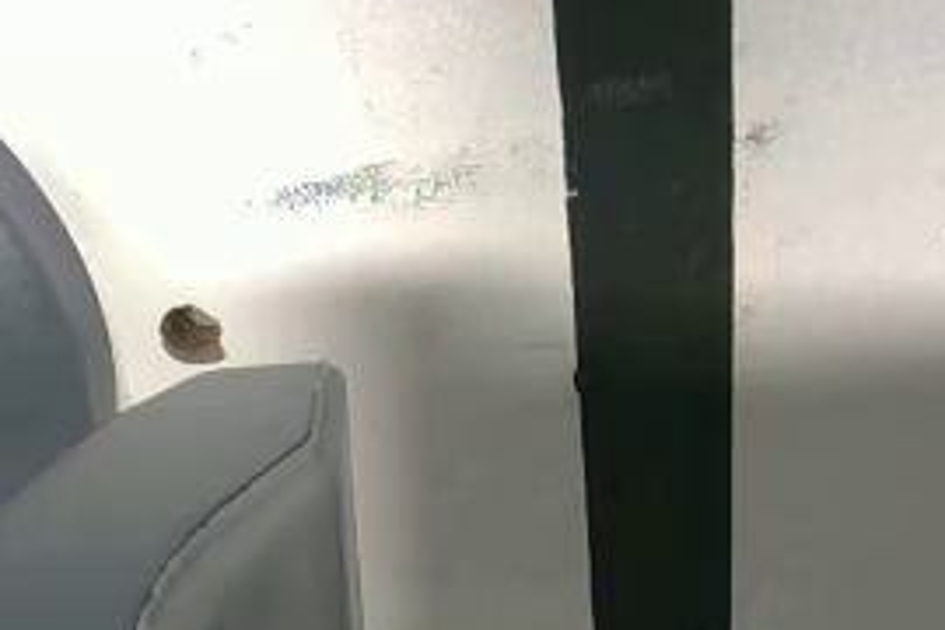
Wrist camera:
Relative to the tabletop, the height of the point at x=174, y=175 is 0.00 m.
